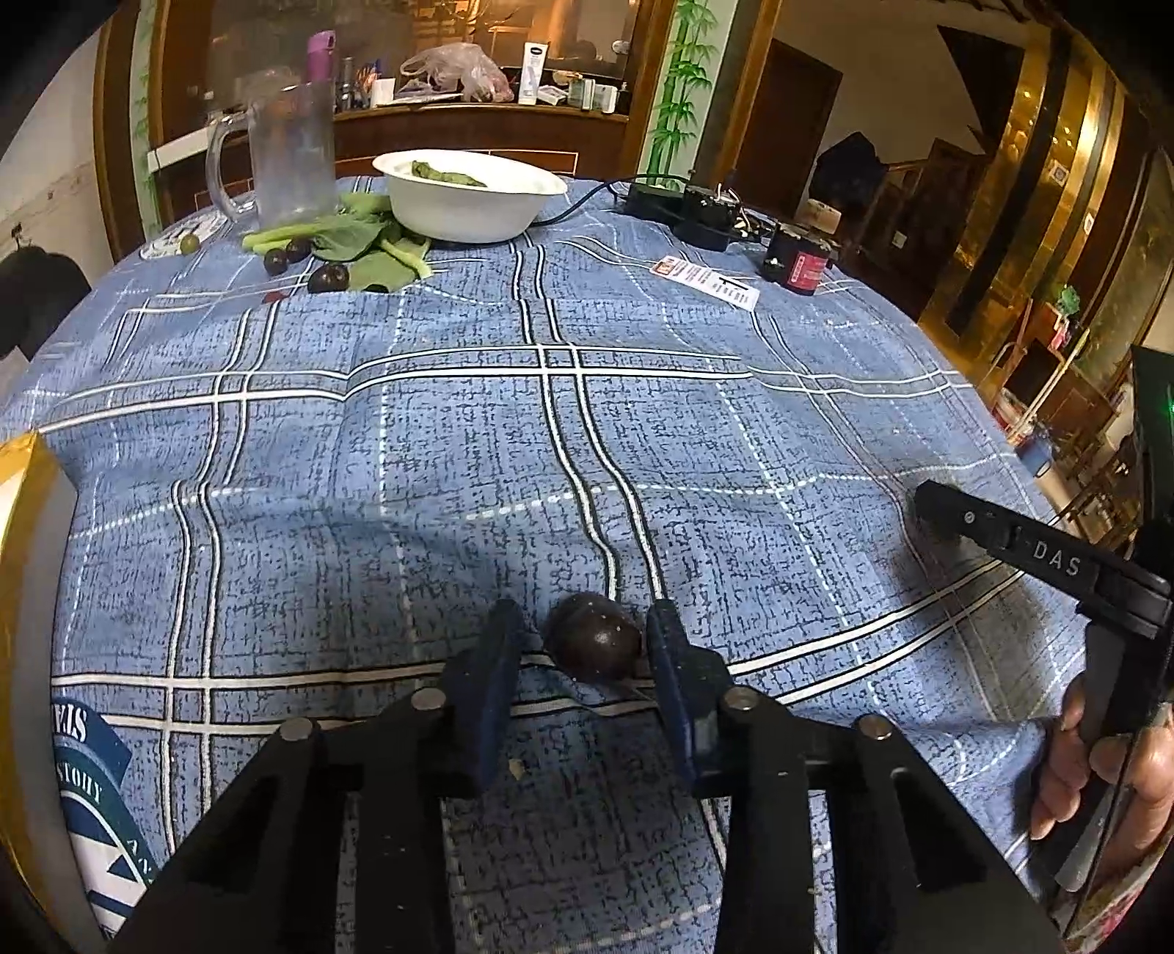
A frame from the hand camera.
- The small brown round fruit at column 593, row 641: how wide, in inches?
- about 1.0 in
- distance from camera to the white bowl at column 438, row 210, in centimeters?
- about 24.5 cm
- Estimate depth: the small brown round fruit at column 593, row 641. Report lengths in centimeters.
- about 10.7 cm
